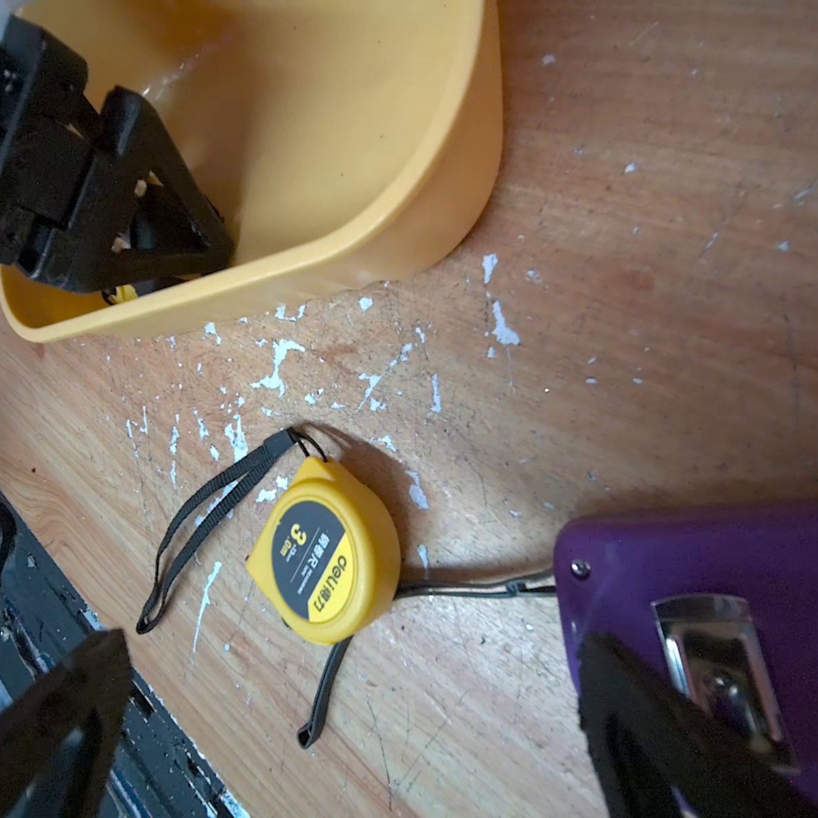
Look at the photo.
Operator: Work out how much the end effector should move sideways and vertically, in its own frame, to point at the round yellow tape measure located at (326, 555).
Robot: It's 0.013 m to the left and 0.032 m down.
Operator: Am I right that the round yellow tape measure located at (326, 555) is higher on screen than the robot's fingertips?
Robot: Yes.
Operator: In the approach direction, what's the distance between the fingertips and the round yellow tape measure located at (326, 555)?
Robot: Approx. 0.061 m.
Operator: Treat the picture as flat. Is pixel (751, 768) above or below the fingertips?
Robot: In the picture, pixel (751, 768) is below the fingertips.
